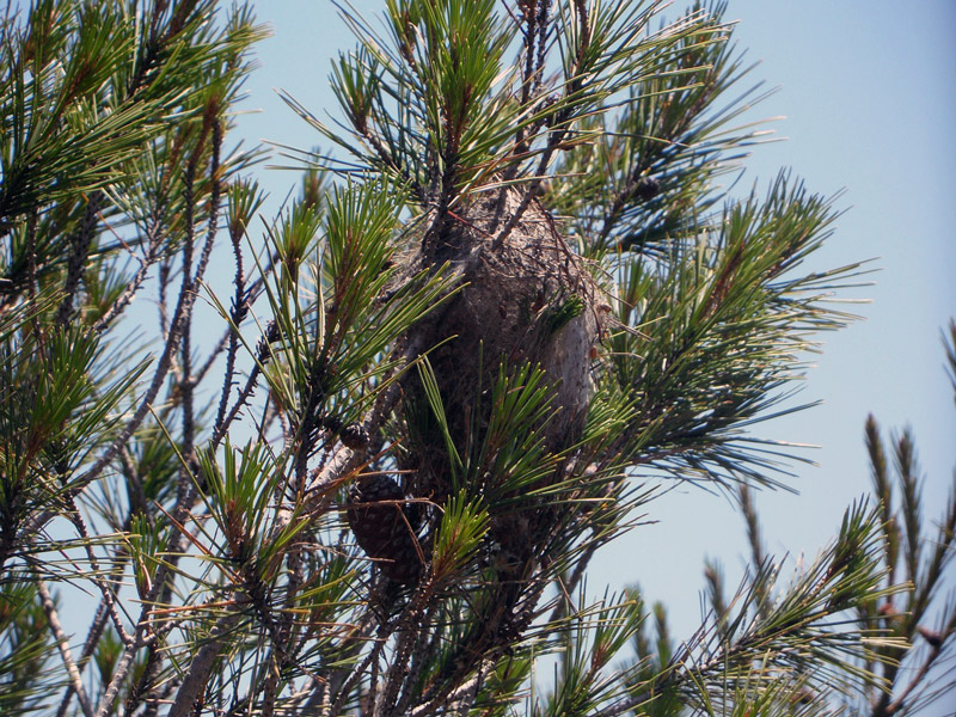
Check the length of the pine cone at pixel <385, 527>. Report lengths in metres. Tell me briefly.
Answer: close to 0.075 metres
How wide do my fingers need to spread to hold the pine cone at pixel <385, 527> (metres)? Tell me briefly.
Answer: About 0.040 metres, judging by the image.
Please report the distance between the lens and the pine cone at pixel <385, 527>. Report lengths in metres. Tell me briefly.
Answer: 0.830 metres.
